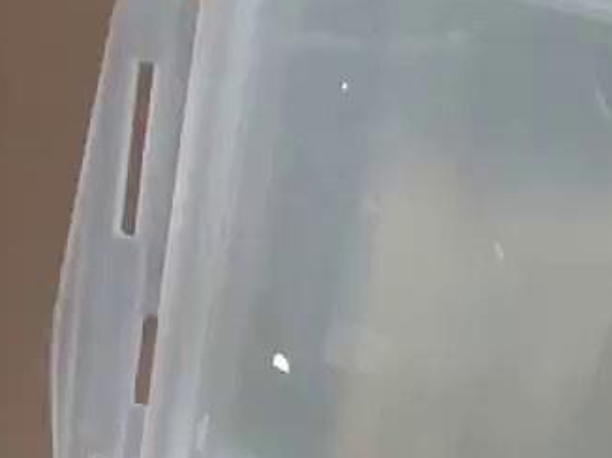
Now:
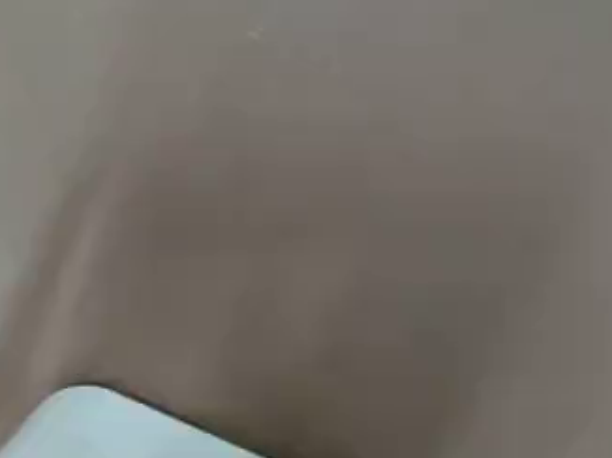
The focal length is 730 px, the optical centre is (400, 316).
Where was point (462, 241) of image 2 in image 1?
out of view
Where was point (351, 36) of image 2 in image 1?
out of view
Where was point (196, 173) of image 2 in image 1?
out of view
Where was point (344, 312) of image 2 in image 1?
out of view
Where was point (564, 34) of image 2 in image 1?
out of view
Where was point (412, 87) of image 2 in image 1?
out of view
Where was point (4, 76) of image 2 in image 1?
out of view
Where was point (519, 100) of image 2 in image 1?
out of view
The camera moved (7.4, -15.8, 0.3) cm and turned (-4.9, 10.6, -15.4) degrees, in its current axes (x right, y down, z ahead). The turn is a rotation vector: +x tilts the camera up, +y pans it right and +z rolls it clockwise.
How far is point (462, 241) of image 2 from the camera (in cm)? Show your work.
Same point in image 1: out of view, so can't triangulate
Depth ≈ 22.2 cm
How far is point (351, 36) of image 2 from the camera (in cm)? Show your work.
Same point in image 1: out of view, so can't triangulate
Depth ≈ 19.7 cm
